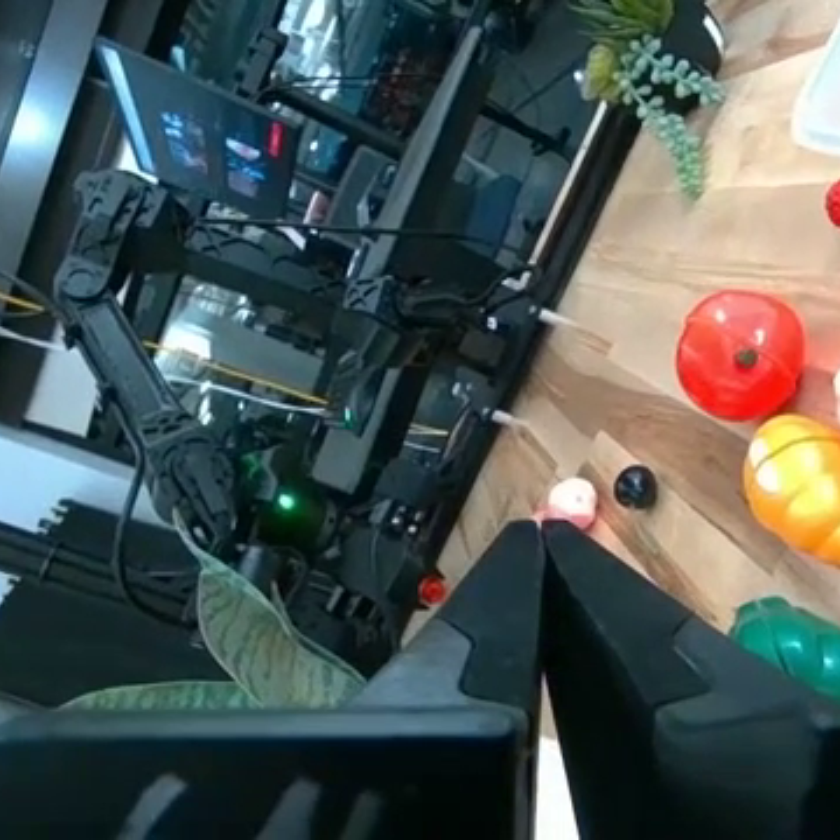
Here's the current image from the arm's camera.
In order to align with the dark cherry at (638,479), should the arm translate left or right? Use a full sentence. The side of the gripper that the dark cherry at (638,479) is on is the right.
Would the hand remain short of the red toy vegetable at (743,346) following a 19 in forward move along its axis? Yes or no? No
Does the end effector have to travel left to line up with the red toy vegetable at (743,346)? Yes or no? No
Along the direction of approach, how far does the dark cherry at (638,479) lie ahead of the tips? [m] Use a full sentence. The approach depth from the fingertips to the dark cherry at (638,479) is about 0.295 m.
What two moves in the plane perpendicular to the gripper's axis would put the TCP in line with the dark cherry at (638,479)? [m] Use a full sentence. The alignment correction needed for the dark cherry at (638,479) in the gripper's own frame is 0.081 m to the right and 0.126 m down.
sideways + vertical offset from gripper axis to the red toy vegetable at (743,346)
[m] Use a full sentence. The alignment correction needed for the red toy vegetable at (743,346) in the gripper's own frame is 0.108 m to the right and 0.032 m down.
